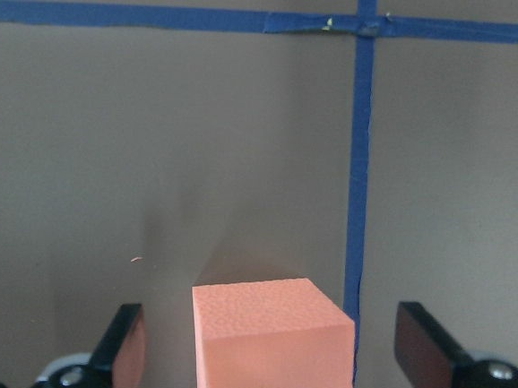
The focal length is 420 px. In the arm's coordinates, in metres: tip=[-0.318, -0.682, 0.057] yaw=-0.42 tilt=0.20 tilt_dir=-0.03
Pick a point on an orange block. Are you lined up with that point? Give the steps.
Orange block: at (276, 342)
Spot straight below the gripper: (264, 309)
Gap right in the picture: about 0.000 m
Gap up in the picture: about -0.008 m
Picture right, in the arm's axes = (cos(yaw), sin(yaw)) = (cos(-0.42), sin(-0.42)) = (0.913, -0.408)
Picture up, in the arm's axes = (-sin(yaw), cos(yaw)) = (0.408, 0.913)
Move = gap right * picture right + gap up * picture up = 0.000 * (0.913, -0.408) + (-0.008) * (0.408, 0.913) = (-0.003, -0.007) m
Target = tip + move = (-0.318, -0.682) + (-0.003, -0.007) = (-0.321, -0.689) m
Distance to move = sqrt((-0.003)^2 + (-0.007)^2) = 0.008 m
Lined up (within 0.02 m)? 0.008 < 0.02, so yes
